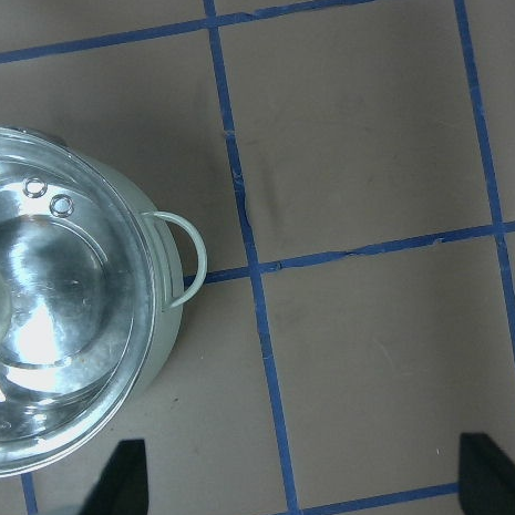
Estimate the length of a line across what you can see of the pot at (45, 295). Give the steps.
Real size ≈ 21.8 cm
Edge pixels: (55, 141), (55, 460)
Size in the image = 460 - 141 = 319 px
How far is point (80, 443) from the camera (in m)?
0.35
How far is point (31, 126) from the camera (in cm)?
48.4
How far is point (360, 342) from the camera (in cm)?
48.6
